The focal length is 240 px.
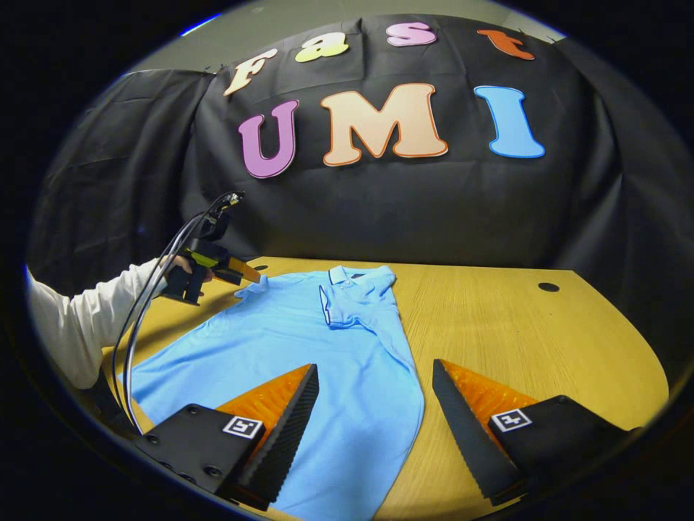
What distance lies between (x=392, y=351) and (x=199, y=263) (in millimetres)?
391

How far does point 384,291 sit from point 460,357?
0.256 metres

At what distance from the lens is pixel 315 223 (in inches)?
29.56

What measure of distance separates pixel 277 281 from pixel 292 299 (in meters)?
0.150

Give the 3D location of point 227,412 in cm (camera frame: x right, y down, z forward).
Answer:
(-5.9, 7.8, 7.4)

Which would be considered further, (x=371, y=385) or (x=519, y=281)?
(x=519, y=281)

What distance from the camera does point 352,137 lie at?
606mm

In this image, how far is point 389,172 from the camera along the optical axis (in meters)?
0.605

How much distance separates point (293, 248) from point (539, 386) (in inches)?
32.12

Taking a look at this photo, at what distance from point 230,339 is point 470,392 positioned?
373mm

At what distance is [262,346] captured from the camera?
1.060 ft

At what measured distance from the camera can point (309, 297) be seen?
1.620 ft

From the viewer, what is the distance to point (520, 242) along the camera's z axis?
1.684 feet

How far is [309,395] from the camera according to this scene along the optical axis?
0.373 ft

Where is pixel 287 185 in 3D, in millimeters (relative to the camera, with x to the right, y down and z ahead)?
(-208, -287, 732)

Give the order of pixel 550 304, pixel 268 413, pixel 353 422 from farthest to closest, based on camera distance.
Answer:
pixel 550 304 → pixel 353 422 → pixel 268 413

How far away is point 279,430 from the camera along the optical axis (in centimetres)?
6.7

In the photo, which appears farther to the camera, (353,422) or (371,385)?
(371,385)

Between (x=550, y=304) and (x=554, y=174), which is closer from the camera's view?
(x=550, y=304)

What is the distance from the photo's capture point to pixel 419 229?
2.060 feet

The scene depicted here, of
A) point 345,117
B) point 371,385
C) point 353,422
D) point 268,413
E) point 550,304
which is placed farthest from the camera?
point 345,117

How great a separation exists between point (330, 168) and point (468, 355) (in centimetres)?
65.7

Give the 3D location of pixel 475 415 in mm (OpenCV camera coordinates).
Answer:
(53, 76, 66)
